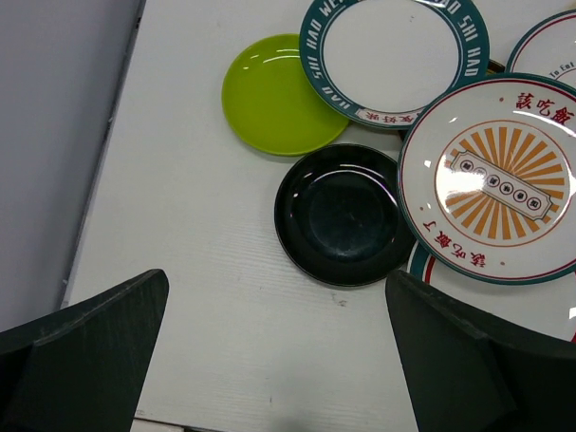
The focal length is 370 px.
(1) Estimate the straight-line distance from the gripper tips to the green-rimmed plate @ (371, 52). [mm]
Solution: 349 mm
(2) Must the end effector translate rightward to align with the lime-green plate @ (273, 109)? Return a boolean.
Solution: false
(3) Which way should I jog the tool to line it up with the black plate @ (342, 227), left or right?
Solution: right
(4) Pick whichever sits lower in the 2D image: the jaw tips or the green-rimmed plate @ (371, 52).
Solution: the jaw tips
